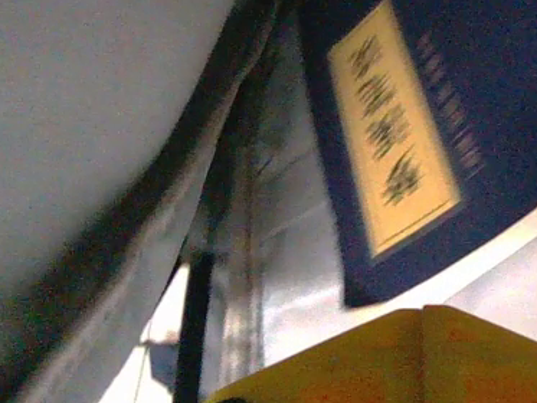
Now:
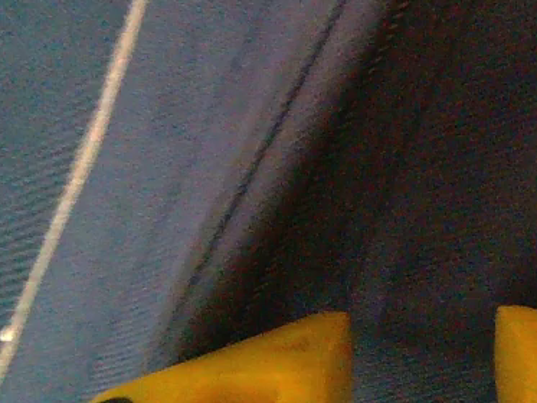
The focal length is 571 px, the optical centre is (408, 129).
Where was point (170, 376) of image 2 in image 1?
on the gripper
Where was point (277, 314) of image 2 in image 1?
moved
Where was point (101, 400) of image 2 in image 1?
on the gripper
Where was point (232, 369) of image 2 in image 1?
on the gripper
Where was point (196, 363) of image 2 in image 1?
on the gripper
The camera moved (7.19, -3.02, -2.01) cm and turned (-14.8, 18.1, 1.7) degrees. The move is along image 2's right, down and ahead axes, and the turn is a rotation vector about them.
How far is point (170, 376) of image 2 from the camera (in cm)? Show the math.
Same point in image 1: it moves with the camera, so can't triangulate
Estimated depth ≈ 6.9 cm
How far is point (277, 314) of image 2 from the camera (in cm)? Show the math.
Same point in image 1: it moved, so can't triangulate
Estimated depth ≈ 9.7 cm
